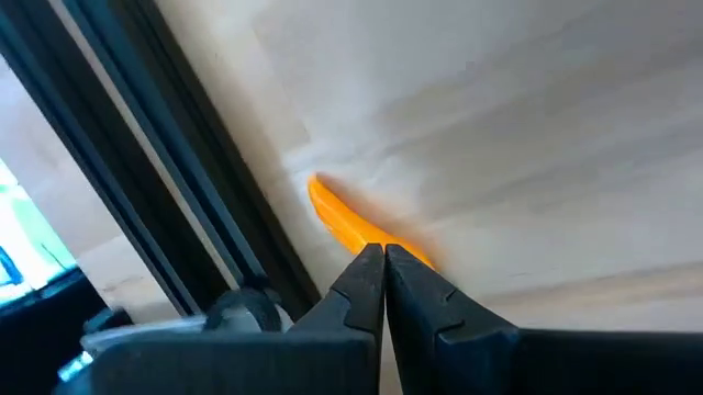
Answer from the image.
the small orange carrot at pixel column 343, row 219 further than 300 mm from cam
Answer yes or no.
no

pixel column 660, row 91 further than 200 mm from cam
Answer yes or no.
no

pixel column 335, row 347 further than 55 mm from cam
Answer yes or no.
no

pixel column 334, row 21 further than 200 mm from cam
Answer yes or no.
no

